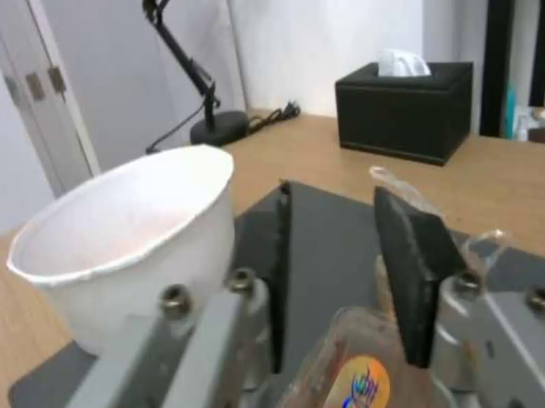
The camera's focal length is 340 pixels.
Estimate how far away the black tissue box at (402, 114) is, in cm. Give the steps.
Real size ≈ 22.4 cm
Edge pixels: (337, 114), (470, 114)
Apparent size = 470 − 337 = 133 px
Distance from the camera = focal length × real size / apparent size = 340 × 22.4 / 133 = 57.3 cm
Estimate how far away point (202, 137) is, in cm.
78.2
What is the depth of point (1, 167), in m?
0.705
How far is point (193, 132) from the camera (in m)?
0.806
